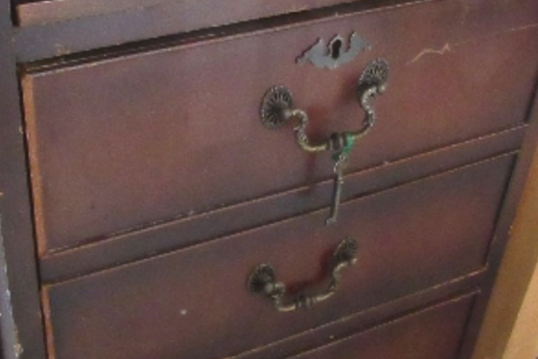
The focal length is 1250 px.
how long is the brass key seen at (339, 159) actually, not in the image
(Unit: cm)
Approx. 7.1 centimeters.
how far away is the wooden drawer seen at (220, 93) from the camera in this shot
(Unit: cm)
Approx. 91.3 centimeters.
